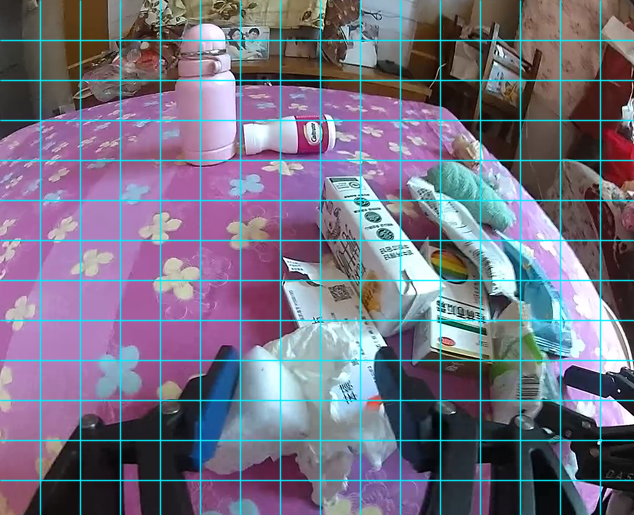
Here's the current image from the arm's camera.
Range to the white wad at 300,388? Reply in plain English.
The camera is 11.0cm from the white wad at 300,388.

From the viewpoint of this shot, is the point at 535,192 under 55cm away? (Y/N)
N

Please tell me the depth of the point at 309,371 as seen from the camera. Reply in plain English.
Roughly 11.6cm from the viewpoint.

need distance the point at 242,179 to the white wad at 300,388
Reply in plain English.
24.2cm

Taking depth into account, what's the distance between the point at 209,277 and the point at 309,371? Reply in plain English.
The distance is about 11.9cm.

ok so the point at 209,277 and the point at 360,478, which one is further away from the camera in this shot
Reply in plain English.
Looks like the point at 209,277.

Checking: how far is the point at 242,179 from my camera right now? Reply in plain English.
Roughly 29.4cm.

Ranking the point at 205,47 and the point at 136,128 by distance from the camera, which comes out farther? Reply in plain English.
It would be the point at 136,128.

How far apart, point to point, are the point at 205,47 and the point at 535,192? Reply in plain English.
About 184.7cm apart.

